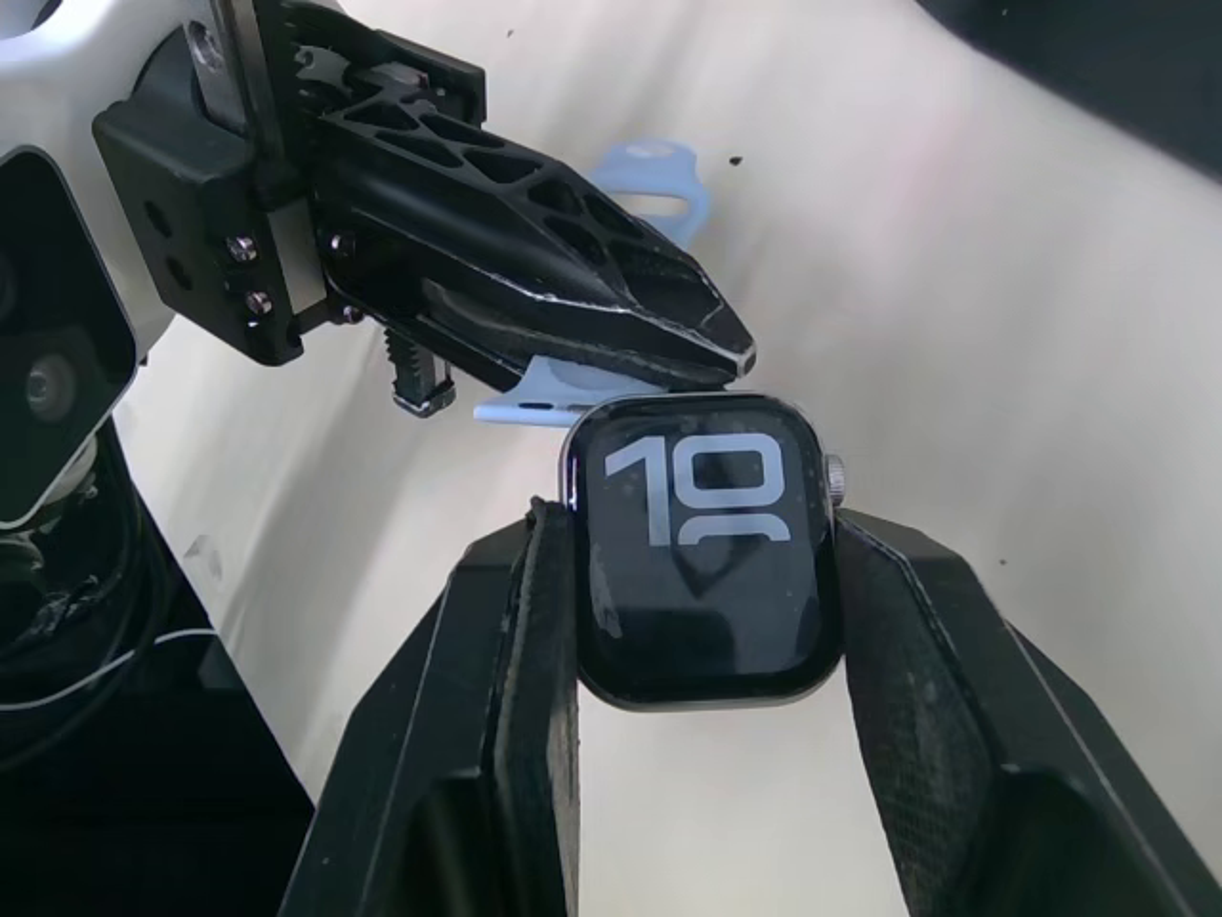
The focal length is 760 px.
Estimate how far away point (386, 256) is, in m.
0.12
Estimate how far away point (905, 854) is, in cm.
7.3
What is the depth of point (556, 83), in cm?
25.2
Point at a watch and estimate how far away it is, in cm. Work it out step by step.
Position in the image: (707, 553)
Opposite edges: (688, 394), (714, 704)
Apparent span = √((714 - 688)² + (704 - 394)²) = 311 px
Physical span ≈ 3.9 cm
Distance = focal length · physical span / apparent span = 760 · 3.9 / 311 = 9.5 cm
